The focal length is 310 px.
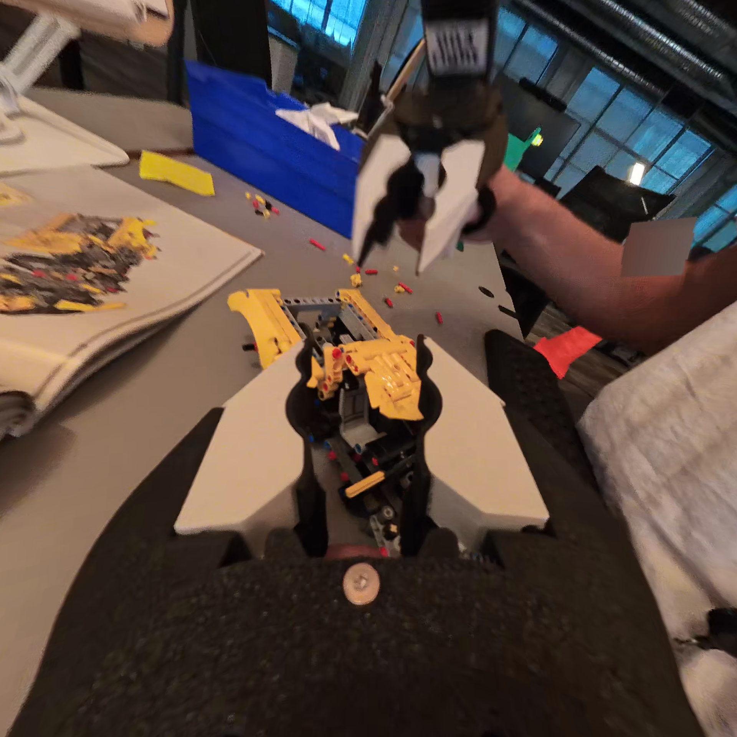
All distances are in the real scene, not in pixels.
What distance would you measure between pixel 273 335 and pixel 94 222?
21.5 centimetres

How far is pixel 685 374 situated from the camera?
25.5 cm

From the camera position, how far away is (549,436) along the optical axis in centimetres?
29.9

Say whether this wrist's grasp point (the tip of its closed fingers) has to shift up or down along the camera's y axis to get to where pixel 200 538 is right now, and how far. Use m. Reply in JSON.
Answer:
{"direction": "down", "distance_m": 0.047}

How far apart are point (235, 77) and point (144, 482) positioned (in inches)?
25.31

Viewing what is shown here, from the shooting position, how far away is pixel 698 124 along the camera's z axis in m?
4.638

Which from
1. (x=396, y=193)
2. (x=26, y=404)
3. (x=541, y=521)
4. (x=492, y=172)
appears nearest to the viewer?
(x=541, y=521)

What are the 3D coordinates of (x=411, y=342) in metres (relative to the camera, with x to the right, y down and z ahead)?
(0.031, -0.019, 0.224)

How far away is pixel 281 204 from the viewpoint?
471mm

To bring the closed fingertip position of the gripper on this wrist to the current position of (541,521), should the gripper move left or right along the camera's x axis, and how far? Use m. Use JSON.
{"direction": "right", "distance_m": 0.035}

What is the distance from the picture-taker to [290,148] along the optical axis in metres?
0.421

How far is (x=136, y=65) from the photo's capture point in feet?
9.919

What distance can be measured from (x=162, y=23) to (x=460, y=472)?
50.5 centimetres

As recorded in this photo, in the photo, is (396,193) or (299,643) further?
(396,193)

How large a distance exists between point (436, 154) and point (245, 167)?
354 millimetres

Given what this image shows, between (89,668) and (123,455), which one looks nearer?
(89,668)

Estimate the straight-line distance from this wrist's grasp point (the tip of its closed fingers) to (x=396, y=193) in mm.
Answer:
135

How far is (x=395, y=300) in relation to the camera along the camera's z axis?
1.338 ft

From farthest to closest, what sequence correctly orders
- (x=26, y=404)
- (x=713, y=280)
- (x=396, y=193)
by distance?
(x=713, y=280), (x=396, y=193), (x=26, y=404)

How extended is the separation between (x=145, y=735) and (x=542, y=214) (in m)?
0.388

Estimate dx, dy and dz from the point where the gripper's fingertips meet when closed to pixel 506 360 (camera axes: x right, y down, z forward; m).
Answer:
(0.168, 0.005, 0.224)

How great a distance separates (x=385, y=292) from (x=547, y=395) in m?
0.233

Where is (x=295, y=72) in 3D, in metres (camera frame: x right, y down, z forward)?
(-1.110, -4.490, 4.694)

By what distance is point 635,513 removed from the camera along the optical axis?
23.3 cm

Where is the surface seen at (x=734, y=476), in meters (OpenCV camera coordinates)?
(0.232, 0.068, 0.196)

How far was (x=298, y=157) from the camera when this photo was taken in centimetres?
42.6

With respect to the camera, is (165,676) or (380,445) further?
(380,445)
